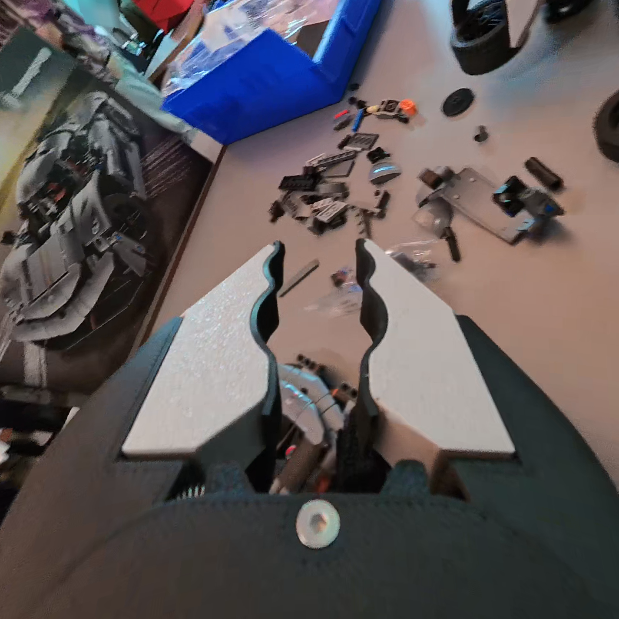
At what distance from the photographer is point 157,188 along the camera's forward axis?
0.501m

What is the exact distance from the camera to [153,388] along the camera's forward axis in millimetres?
77

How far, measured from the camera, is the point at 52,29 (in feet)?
1.592

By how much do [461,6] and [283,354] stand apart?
27.2 cm

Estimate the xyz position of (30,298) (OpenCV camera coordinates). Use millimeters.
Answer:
(-324, -15, 419)

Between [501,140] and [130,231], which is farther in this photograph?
[130,231]

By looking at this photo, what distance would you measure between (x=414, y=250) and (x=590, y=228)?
0.092m

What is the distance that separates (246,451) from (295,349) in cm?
20.6

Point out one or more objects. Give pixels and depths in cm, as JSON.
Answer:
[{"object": "partly built grey model", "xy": [310, 396], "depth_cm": 21.0}]

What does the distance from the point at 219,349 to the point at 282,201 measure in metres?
0.308

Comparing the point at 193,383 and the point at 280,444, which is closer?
the point at 193,383

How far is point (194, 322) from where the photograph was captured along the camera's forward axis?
0.305 feet

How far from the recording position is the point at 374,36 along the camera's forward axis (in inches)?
14.38

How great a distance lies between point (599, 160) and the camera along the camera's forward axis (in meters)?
0.172

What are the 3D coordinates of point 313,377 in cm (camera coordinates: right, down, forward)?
(0.3, 4.0, 21.8)

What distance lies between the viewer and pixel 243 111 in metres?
0.435

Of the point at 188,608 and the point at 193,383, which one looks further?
the point at 193,383

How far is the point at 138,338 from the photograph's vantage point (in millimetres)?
503
